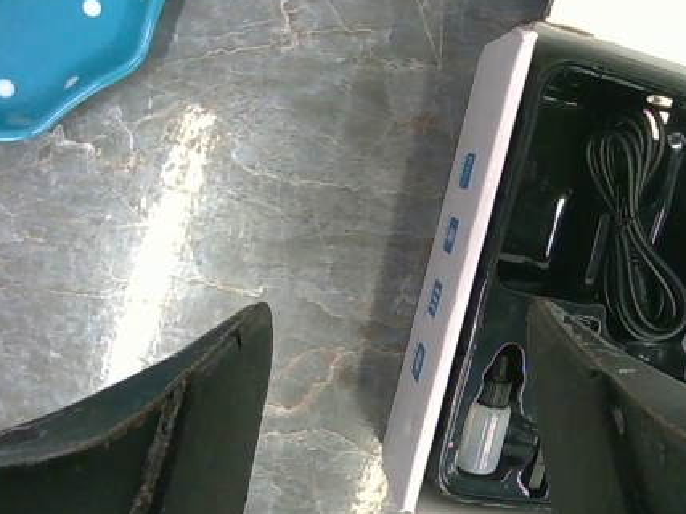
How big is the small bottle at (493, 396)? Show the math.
Real span ~ 5.5 cm
Edges: (474, 474), (504, 354)
Span in pixels = sqrt((504 - 474)**2 + (474 - 354)**2) = 124 px
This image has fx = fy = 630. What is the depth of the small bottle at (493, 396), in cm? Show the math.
Depth = focal length * real span / span in pixels = 630 * 5.5 / 124 = 27.9 cm
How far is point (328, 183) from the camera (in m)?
0.296
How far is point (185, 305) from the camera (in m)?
0.292
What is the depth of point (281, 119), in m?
0.287
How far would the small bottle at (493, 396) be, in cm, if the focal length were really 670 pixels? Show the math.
Depth = focal length * real span / span in pixels = 670 * 5.5 / 124 = 29.7 cm
